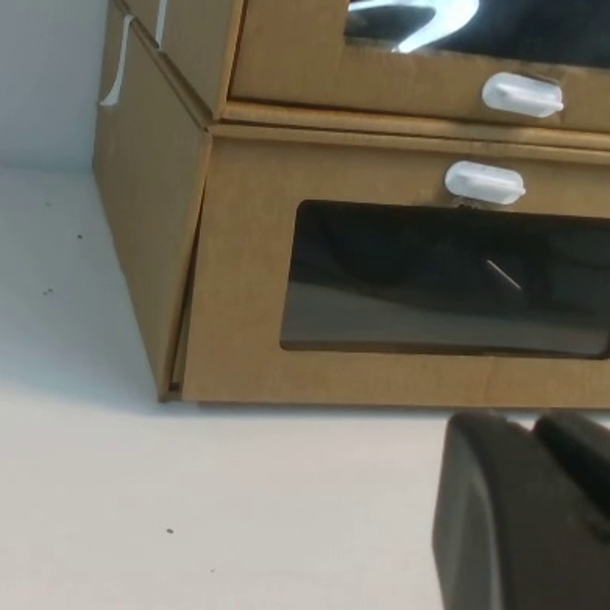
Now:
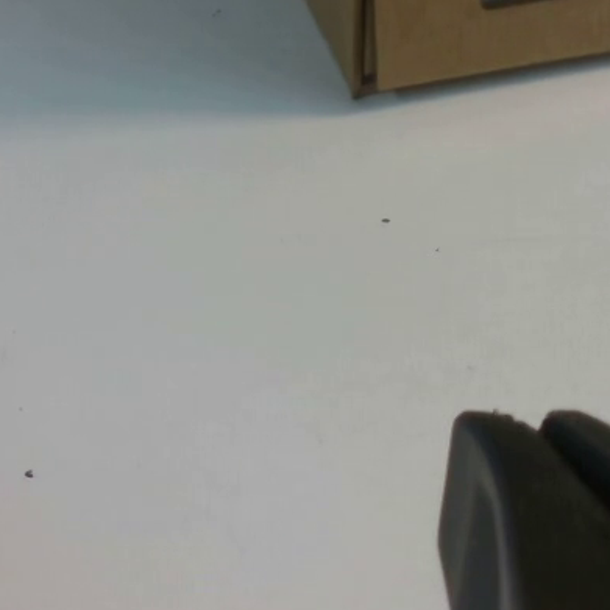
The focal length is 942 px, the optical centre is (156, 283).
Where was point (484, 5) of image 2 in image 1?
[282, 345]
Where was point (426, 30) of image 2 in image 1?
[231, 355]
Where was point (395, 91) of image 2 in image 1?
[197, 403]
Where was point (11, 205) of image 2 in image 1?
out of view
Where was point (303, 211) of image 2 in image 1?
[95, 505]
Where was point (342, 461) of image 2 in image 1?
out of view
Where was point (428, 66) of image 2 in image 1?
[228, 386]
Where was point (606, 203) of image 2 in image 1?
[362, 548]
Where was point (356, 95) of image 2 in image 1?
[162, 399]
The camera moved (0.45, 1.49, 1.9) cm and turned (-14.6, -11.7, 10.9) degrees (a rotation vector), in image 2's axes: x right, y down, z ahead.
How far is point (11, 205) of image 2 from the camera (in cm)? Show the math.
In image 1: out of view, so can't triangulate
Estimated depth ≈ 39.7 cm
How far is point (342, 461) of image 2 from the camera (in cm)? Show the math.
In image 1: out of view, so can't triangulate
Estimated depth ≈ 27.3 cm
